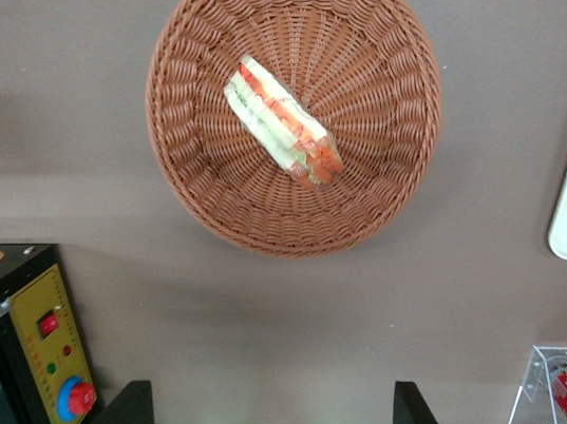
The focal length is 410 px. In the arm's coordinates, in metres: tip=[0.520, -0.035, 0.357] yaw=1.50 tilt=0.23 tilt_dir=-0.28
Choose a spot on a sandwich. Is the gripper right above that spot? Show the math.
Sandwich: at (284, 121)
Where the gripper would land: (308, 189)
Offset right in the image ≈ -0.016 m
Offset up in the image ≈ 0.083 m
Image right, in the arm's axes = (cos(yaw), sin(yaw)) = (cos(1.50), sin(1.50)) = (0.071, 0.997)
Image up, in the arm's axes = (-sin(yaw), cos(yaw)) = (-0.997, 0.071)
Move = offset right · image right + offset up · image up = -0.016 · (0.071, 0.997) + 0.083 · (-0.997, 0.071) = (-0.084, -0.010) m
Goal = tip + move = (0.520, -0.035) + (-0.084, -0.010) = (0.436, -0.045) m
Distance to move = √((-0.084)² + (-0.010)²) = 0.085 m
Lined up (within 0.02 m)? 0.085 ≥ 0.02, so no
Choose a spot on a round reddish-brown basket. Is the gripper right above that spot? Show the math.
Round reddish-brown basket: at (389, 168)
Where the gripper would land: (308, 189)
Offset right in the image ≈ 0.091 m
Offset up in the image ≈ 0.025 m
Image right, in the arm's axes = (cos(yaw), sin(yaw)) = (cos(1.50), sin(1.50)) = (0.071, 0.997)
Image up, in the arm's axes = (-sin(yaw), cos(yaw)) = (-0.997, 0.071)
Move = offset right · image right + offset up · image up = 0.091 · (0.071, 0.997) + 0.025 · (-0.997, 0.071) = (-0.018, 0.093) m
Goal = tip + move = (0.520, -0.035) + (-0.018, 0.093) = (0.502, 0.058) m
Distance to move = √((-0.018)² + 0.093²) = 0.095 m
Lined up (within 0.02 m)? 0.095 ≥ 0.02, so no
